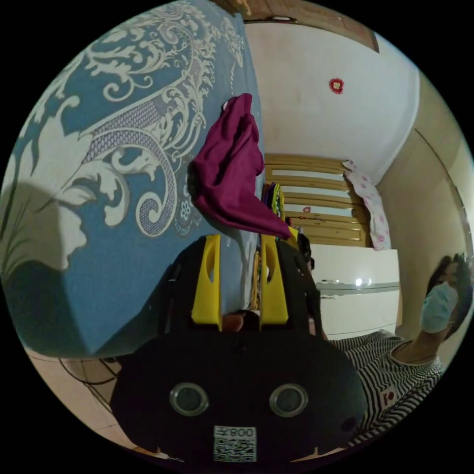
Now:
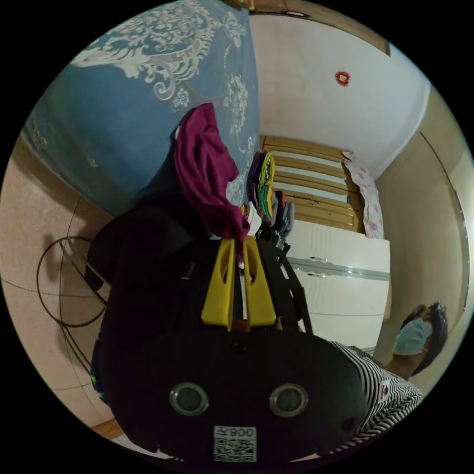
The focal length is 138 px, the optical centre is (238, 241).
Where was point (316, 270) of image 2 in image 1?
[328, 292]
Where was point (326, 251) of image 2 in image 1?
[337, 271]
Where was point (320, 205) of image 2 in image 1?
[326, 223]
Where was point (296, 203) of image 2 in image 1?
[304, 224]
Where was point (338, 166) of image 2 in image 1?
[340, 179]
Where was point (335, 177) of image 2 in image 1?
[337, 191]
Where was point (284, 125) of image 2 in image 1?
[282, 142]
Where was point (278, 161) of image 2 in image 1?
[279, 181]
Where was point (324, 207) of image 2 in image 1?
[330, 225]
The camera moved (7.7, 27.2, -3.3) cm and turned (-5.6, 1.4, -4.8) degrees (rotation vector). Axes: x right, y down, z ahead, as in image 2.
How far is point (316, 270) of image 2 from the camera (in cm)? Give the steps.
In image 1: (328, 292)
Lens distortion: too large to triangulate
Estimated depth: about 197.4 cm
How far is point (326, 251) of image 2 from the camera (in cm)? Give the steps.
In image 1: (337, 271)
Lens distortion: too large to triangulate
Estimated depth: about 202.3 cm
